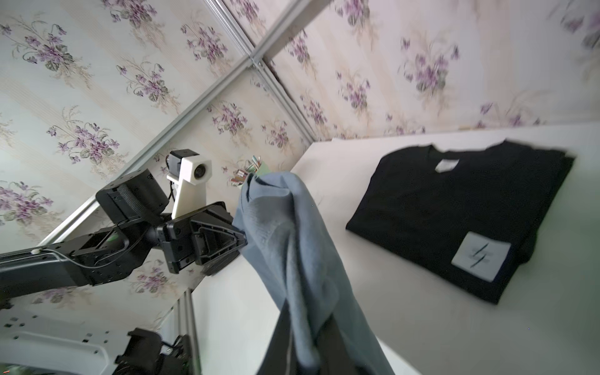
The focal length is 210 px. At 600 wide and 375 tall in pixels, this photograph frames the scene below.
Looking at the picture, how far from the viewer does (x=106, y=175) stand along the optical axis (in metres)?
0.62

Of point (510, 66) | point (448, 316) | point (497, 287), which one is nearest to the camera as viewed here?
point (497, 287)

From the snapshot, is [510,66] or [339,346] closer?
[339,346]

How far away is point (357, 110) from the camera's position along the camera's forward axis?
0.66 meters

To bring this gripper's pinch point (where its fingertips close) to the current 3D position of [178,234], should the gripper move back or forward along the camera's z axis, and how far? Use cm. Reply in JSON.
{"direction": "forward", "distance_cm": 16.6}

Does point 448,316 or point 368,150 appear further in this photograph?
point 368,150

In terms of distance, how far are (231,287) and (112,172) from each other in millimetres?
475

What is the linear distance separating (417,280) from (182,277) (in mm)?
752

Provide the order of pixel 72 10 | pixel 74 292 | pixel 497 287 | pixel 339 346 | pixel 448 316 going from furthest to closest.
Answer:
1. pixel 74 292
2. pixel 72 10
3. pixel 448 316
4. pixel 497 287
5. pixel 339 346

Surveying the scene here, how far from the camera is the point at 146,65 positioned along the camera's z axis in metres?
0.63

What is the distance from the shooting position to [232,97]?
2.514 ft

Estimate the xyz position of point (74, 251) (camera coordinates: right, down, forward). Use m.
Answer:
(-0.312, 0.084, 0.289)

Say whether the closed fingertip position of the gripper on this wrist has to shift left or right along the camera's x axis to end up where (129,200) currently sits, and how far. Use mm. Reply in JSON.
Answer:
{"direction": "left", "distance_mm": 238}

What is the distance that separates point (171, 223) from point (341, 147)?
1.876 ft

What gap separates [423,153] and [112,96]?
83.2cm

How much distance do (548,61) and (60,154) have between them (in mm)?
1053

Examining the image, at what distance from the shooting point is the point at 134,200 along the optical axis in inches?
11.51

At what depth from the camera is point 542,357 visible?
0.657 feet

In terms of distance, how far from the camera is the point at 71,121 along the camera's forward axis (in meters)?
0.56

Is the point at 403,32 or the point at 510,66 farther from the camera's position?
the point at 403,32

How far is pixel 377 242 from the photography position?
386 millimetres

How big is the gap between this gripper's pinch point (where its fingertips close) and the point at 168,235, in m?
0.24

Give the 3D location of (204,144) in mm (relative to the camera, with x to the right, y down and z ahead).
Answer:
(-339, -136, 737)

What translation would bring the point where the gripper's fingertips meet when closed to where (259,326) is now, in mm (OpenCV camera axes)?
(-87, 221, 341)

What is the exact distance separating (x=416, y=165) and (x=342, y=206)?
0.18 metres

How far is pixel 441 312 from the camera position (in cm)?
27.0

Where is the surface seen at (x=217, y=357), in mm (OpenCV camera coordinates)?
(-181, 345, 453)
